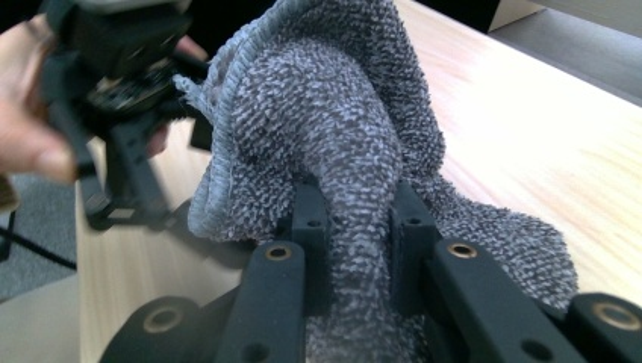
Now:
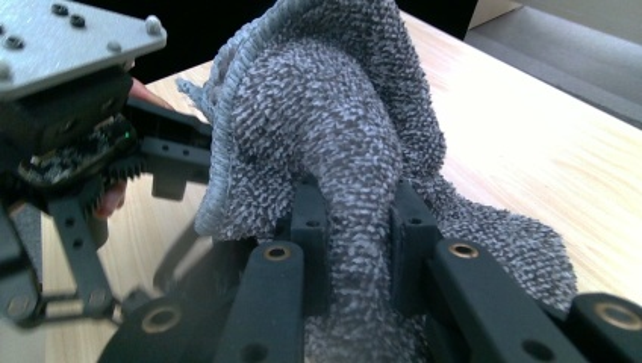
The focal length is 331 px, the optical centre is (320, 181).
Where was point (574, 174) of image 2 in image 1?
[602, 165]
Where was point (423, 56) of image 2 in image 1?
[446, 49]
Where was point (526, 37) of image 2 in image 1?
[548, 39]
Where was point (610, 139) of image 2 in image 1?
[641, 132]
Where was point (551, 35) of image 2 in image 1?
[575, 38]
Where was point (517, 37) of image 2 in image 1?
[538, 39]
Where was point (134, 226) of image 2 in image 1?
hidden
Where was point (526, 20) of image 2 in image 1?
[548, 23]
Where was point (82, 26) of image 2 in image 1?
out of view
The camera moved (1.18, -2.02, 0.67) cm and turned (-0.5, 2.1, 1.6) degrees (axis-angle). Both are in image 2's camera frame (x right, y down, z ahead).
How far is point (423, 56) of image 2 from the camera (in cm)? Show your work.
Same point in image 1: (446, 49)
Lens distortion: small
Without the rotation = (446, 49) rotated by (0.5, -2.1, -1.6) degrees = (429, 44)
Shift in y = 44 - 56 = -12 px
Pixels from centre = 44 - 181 = -137 px
Depth = (focal length * move down - pixels from centre * move ahead) / shift = (331 * (-2.02) - (-137) * 0.67) / (-12) = (-668.62 - (-91.79)) / (-12) = -576.83 / (-12) = 48.1 cm
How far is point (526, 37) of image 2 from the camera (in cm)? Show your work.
Same point in image 1: (548, 39)
Lens distortion: small
Without the rotation = (548, 39) rotated by (0.5, -2.1, -1.6) degrees = (527, 33)
Shift in y = 33 - 37 = -4 px, too small to triangulate
Estimated depth ~ 176.4 cm
